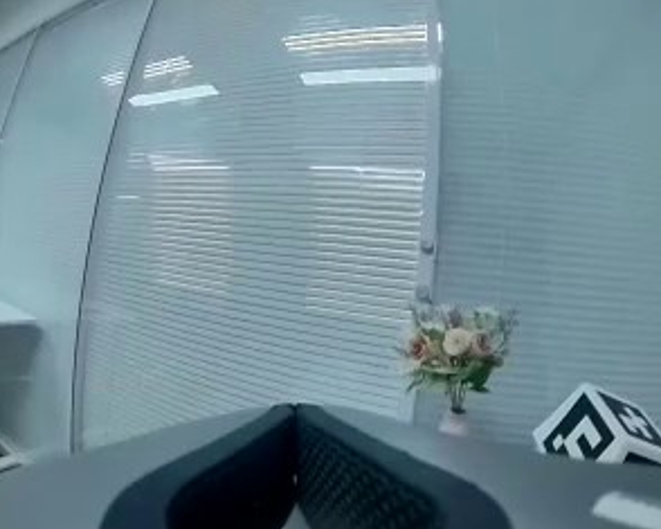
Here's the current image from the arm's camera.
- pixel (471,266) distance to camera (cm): 75.2
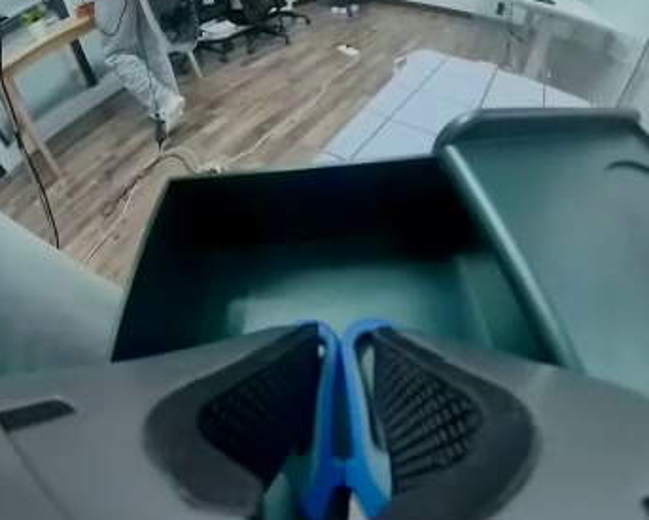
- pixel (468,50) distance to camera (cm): 221.5
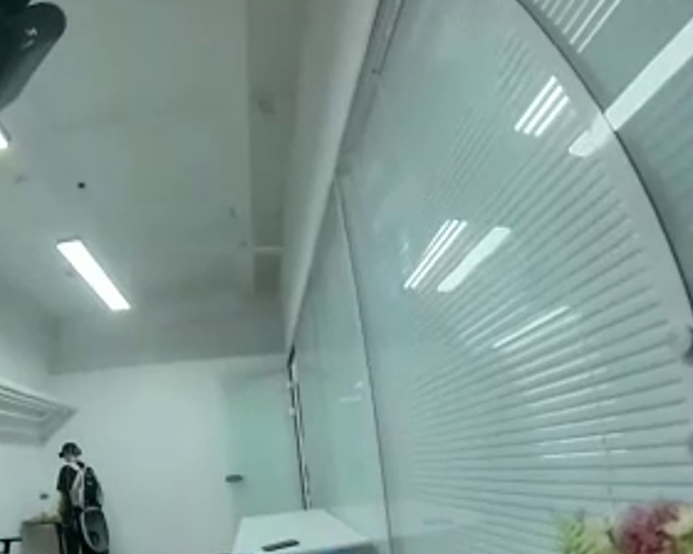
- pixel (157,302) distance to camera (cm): 476.2
